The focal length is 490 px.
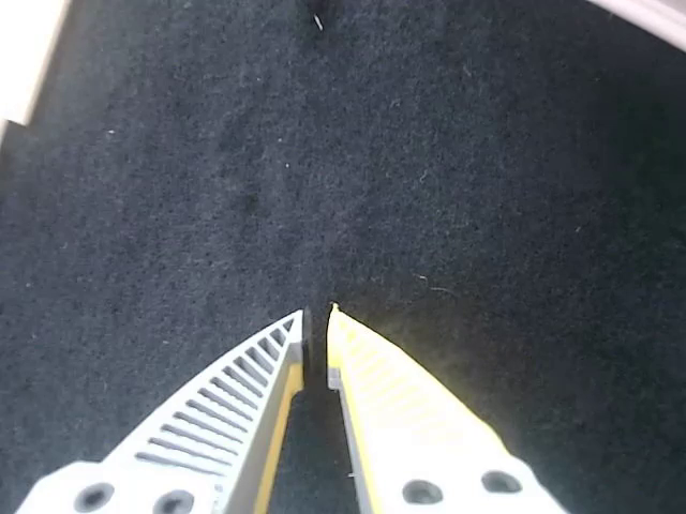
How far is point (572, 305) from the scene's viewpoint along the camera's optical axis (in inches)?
5.29

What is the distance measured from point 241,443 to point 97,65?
121 mm

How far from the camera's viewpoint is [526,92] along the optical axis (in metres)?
0.140

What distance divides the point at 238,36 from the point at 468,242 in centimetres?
9.1

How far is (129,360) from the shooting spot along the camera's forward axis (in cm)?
13.8

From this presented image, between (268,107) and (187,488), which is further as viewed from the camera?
(268,107)

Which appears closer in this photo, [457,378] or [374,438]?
[374,438]

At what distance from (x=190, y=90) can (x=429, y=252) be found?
0.085m

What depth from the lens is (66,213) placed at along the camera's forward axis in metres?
0.143

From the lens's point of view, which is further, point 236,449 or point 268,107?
point 268,107

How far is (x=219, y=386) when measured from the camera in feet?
0.337

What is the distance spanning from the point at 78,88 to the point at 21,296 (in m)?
0.064

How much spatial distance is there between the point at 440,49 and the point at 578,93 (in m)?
0.041

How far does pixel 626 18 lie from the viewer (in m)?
0.141

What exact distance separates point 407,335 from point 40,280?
0.107 m

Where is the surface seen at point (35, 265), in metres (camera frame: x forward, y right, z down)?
(0.143, -0.086, 0.004)

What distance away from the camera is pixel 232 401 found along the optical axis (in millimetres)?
96

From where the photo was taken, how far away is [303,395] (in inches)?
5.08

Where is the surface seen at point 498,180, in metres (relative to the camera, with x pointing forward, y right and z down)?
(0.138, 0.047, -0.020)

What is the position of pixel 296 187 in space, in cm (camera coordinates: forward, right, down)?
(14.1, -1.0, -1.8)

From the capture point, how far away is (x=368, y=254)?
13.8 cm
